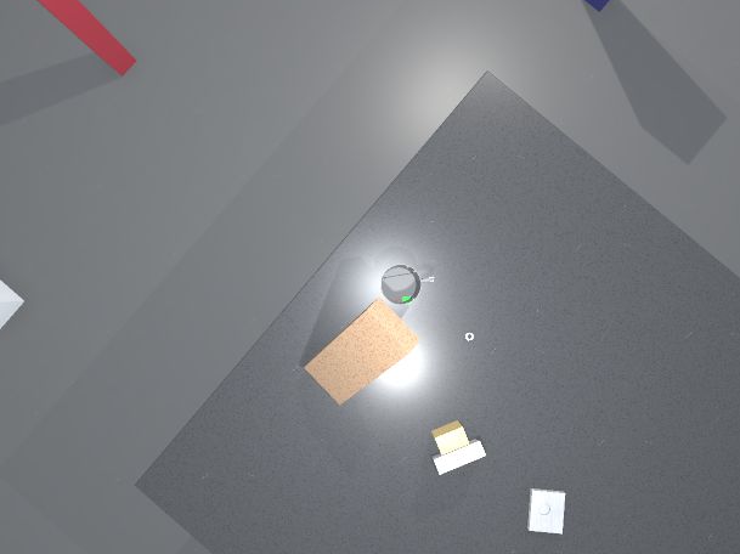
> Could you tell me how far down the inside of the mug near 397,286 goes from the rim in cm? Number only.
7.3
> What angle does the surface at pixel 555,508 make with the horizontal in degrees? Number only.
2
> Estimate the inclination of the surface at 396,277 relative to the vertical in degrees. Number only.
90
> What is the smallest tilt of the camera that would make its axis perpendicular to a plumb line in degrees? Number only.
88
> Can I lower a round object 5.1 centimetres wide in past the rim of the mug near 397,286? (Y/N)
Y
